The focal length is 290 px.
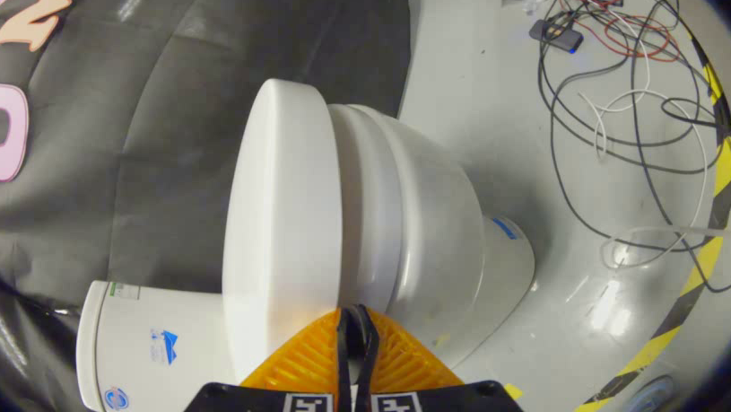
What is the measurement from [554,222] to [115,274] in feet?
3.190

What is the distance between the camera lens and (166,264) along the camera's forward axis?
23.94 inches

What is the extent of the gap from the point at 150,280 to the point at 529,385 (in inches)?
34.60

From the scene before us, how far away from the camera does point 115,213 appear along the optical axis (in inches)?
19.97

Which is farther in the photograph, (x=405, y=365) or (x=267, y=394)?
(x=405, y=365)

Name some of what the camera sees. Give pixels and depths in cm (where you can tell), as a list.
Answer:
- black cloth wall [179,91]: 50.6 cm
- bowl [444,225]
- seat [368,198]
- yellow-and-black tape strip [700,269]
- grey floor [493,100]: 55.0 cm
- cistern [152,355]: 30.4 cm

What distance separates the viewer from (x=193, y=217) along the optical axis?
24.37 inches

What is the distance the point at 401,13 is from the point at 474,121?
1.854 ft

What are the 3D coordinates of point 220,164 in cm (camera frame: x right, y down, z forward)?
(-33.5, -10.8, 61.5)

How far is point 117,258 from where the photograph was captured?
1.733 feet

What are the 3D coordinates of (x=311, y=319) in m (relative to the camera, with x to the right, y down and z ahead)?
(-0.026, 0.065, 0.134)

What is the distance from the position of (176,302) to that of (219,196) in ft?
1.014

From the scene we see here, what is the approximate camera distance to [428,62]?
29.77 inches

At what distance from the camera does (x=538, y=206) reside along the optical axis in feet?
1.460

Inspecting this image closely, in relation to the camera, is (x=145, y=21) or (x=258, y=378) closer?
(x=258, y=378)

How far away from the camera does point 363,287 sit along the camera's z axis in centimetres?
15.1

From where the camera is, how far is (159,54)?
44.5 centimetres

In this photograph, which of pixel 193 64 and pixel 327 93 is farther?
pixel 327 93
